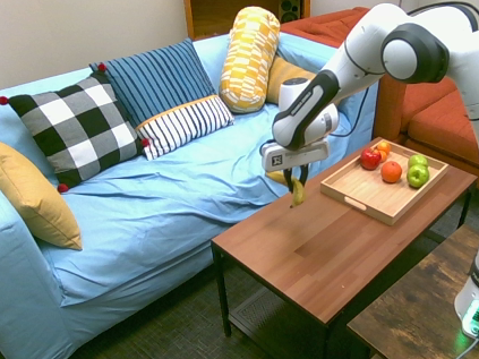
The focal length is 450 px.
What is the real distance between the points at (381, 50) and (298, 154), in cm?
45.8
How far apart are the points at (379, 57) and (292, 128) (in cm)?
26.7
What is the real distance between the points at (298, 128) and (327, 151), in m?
0.27
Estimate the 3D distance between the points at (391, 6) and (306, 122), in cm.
30.6
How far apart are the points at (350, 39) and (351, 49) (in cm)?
2.4
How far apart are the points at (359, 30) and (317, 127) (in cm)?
27.0
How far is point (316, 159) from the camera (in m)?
1.31
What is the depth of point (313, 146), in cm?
128.1
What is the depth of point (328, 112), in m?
1.12
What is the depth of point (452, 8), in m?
0.81
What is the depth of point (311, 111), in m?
1.00
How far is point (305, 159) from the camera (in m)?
1.29
